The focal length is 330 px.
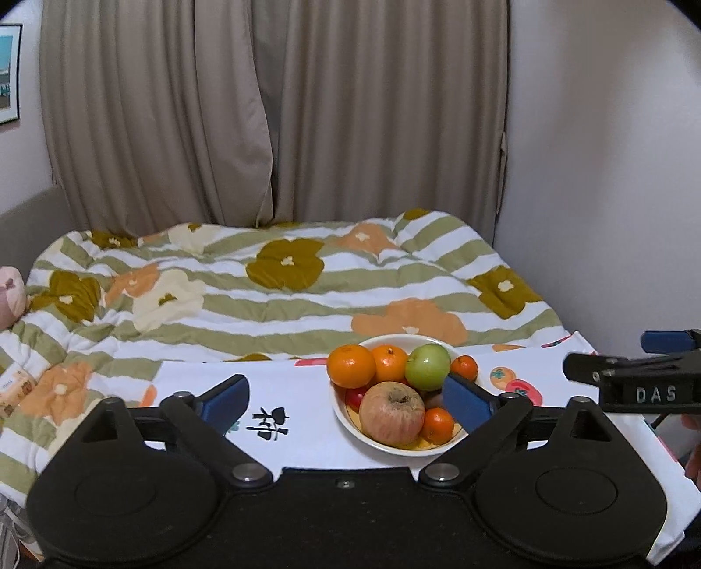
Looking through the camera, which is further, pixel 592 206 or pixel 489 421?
pixel 592 206

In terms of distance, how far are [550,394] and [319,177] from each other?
119.2cm

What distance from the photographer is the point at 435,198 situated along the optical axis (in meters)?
1.431

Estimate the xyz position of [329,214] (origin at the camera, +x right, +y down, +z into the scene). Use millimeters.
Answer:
(-70, -397, 1409)

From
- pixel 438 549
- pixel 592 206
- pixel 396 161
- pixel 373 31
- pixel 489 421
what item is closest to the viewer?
pixel 438 549

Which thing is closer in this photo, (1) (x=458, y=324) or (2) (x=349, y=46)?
(1) (x=458, y=324)

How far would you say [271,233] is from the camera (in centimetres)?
118.3

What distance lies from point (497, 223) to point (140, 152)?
167.7cm

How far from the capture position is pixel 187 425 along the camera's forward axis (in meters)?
0.078

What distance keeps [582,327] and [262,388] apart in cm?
104.4

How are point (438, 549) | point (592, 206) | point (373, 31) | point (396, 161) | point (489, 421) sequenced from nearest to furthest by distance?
point (438, 549) < point (489, 421) < point (592, 206) < point (373, 31) < point (396, 161)

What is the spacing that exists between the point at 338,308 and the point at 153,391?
0.552m

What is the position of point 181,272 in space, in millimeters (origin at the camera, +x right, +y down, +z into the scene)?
(-545, -105, 985)

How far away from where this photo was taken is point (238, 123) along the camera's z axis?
1017 mm

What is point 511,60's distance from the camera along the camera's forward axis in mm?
991

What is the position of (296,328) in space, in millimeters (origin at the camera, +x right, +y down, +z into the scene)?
(-123, 62, 819)

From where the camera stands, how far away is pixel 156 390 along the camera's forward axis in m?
0.409

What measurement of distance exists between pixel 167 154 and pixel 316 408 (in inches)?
49.53

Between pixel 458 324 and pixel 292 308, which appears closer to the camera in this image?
pixel 458 324

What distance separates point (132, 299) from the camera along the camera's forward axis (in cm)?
89.5

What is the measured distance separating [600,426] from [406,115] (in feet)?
4.576

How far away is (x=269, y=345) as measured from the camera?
784mm

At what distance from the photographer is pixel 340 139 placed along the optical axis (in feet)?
4.034
